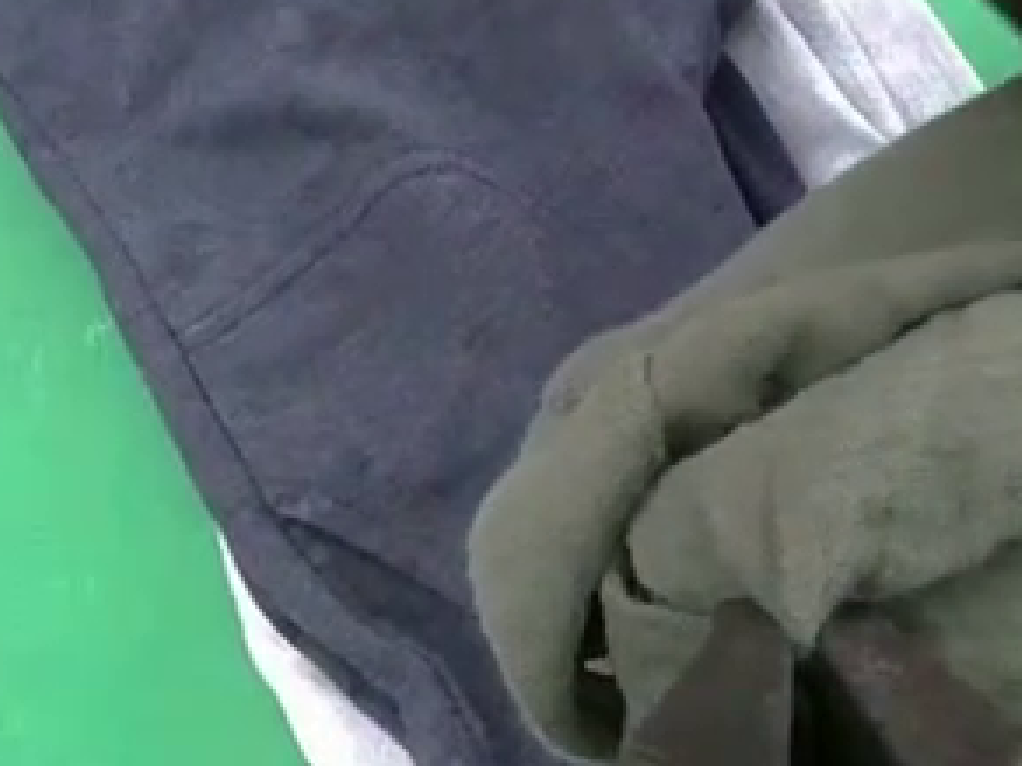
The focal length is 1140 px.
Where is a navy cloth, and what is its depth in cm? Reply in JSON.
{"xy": [400, 145], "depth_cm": 27.9}
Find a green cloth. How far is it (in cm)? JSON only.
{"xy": [883, 428], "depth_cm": 11.1}
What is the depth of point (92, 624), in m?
0.311
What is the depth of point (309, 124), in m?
0.277
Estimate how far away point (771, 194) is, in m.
0.311
